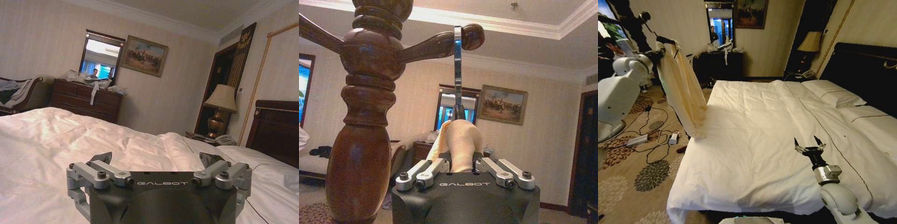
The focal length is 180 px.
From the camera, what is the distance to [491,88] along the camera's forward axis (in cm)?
334.9

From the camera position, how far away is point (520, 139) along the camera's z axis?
10.878ft

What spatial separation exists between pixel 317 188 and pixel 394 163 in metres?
1.256

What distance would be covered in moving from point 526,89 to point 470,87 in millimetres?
1038

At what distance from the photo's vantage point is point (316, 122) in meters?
3.368

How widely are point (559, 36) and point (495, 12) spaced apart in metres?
0.912

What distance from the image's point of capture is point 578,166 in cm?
312.2

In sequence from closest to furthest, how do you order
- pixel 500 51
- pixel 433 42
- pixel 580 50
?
pixel 433 42 → pixel 580 50 → pixel 500 51

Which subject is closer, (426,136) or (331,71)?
(426,136)

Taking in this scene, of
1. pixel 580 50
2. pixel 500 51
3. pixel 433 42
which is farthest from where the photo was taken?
pixel 500 51

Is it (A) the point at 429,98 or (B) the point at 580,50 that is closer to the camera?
(B) the point at 580,50

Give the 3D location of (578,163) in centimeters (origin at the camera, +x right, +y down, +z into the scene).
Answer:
(221.3, 84.6, 313.3)

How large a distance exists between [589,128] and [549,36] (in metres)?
1.854

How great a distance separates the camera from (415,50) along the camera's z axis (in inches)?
9.38

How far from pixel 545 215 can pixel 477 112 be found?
6.512ft

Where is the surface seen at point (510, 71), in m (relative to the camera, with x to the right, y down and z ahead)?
(1.119, -0.783, 3.363)

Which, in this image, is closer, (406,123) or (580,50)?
(580,50)

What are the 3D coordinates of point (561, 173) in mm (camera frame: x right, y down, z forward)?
(2025, 1055, 3284)

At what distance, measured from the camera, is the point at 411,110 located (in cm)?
335.2

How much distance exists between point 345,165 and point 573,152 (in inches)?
153.66

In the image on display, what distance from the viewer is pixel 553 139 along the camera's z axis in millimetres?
3310

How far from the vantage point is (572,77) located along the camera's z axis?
3.351m

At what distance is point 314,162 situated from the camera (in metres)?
2.613
